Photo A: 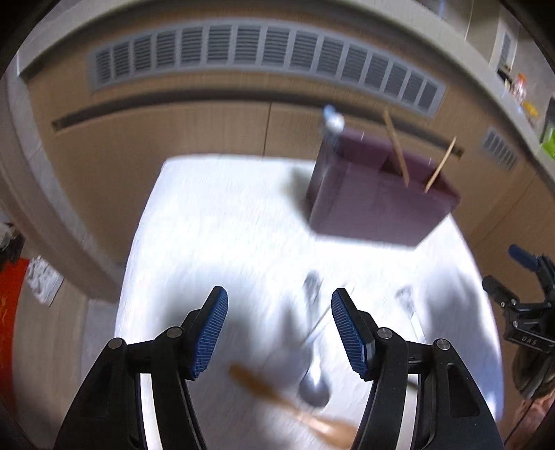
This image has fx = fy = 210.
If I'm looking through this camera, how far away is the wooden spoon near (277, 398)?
approximately 13.7 centimetres

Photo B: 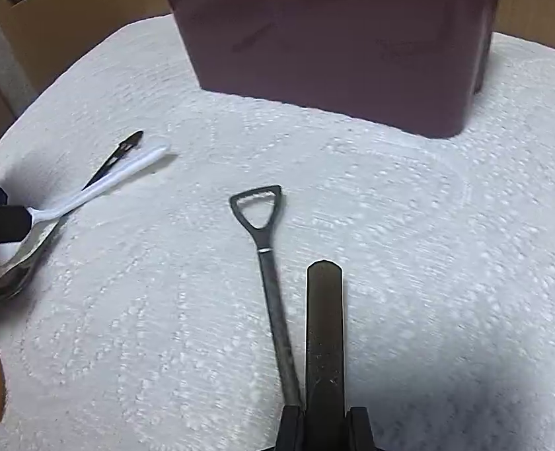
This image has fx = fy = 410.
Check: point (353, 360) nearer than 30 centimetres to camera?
yes

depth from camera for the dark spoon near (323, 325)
approximately 13.9 centimetres

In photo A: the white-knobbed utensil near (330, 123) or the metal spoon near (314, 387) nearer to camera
the metal spoon

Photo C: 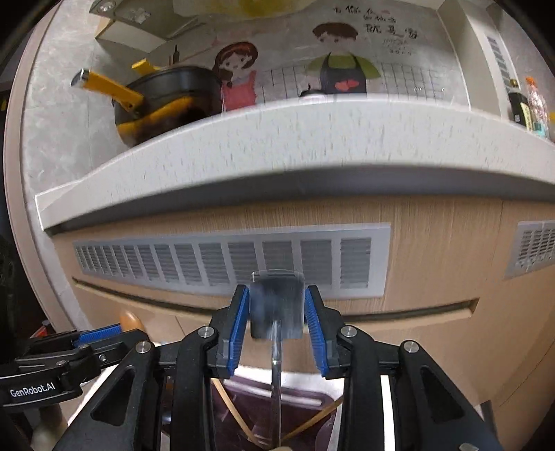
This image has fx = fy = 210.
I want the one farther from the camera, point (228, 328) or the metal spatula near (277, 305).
the metal spatula near (277, 305)

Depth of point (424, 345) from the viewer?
approximately 21.3 centimetres

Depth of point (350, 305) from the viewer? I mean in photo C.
approximately 21.4 centimetres

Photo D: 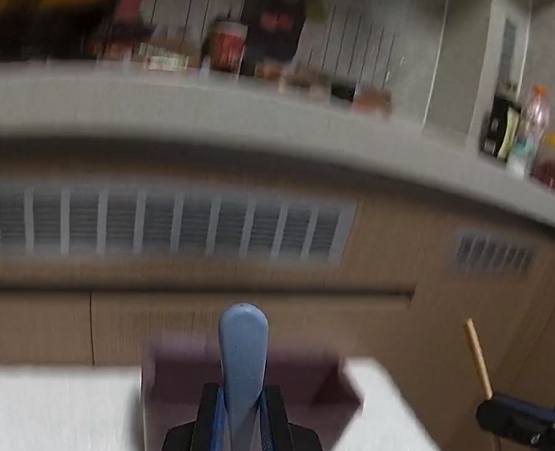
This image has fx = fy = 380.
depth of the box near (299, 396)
approximately 36.0 centimetres

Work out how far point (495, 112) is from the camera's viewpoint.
approximately 89.3 centimetres

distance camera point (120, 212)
approximately 34.6 centimetres

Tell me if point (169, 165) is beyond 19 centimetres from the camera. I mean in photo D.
yes

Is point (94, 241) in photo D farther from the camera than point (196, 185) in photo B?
yes

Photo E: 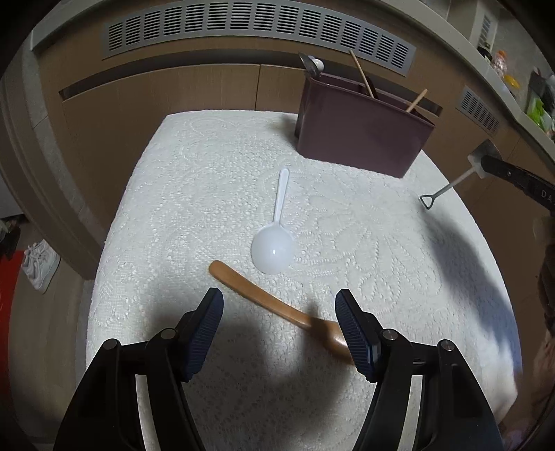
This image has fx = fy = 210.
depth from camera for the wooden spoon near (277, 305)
approximately 14.5 centimetres

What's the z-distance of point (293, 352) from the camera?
approximately 13.1 centimetres

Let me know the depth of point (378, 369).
approximately 6.1 centimetres

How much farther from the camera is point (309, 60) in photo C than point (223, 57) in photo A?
36.0 centimetres

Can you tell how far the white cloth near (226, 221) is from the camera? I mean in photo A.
approximately 23.9 centimetres

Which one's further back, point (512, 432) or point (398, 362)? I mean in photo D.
point (398, 362)

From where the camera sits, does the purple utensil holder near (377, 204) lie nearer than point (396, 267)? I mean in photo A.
yes

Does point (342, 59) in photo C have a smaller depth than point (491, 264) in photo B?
no

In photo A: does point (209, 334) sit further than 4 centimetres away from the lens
yes

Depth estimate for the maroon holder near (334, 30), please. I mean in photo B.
approximately 18.3 centimetres

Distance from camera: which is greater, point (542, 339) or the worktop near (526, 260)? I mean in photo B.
the worktop near (526, 260)

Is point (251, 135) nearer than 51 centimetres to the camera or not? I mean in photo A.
yes

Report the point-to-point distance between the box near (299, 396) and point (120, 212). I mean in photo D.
approximately 26.0 centimetres

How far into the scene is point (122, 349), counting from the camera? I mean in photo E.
approximately 6.1 centimetres

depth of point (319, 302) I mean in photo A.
approximately 19.7 centimetres

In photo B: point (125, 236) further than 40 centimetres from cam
no

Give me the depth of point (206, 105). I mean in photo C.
approximately 43.3 centimetres

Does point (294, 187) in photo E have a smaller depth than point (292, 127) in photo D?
yes

